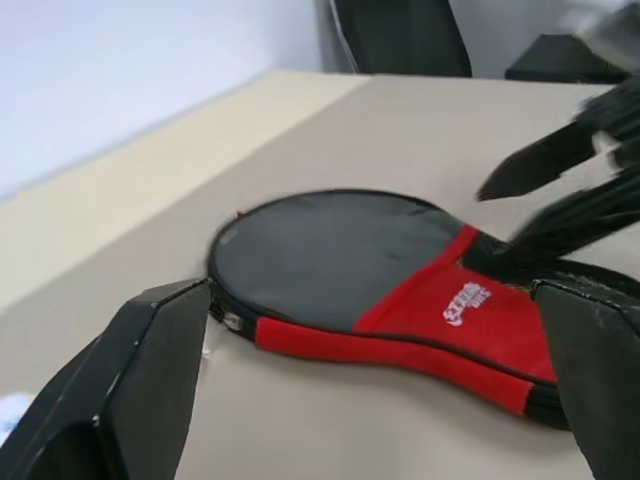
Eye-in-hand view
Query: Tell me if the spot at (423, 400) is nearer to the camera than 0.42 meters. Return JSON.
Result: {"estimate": true}
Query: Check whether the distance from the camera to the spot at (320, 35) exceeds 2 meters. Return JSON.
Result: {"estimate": false}
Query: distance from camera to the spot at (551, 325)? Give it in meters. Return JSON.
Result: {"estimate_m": 0.094}
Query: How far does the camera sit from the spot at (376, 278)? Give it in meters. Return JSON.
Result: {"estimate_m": 0.291}
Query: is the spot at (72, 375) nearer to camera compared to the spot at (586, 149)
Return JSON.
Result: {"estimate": true}
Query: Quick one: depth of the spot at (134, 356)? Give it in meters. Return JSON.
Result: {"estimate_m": 0.067}
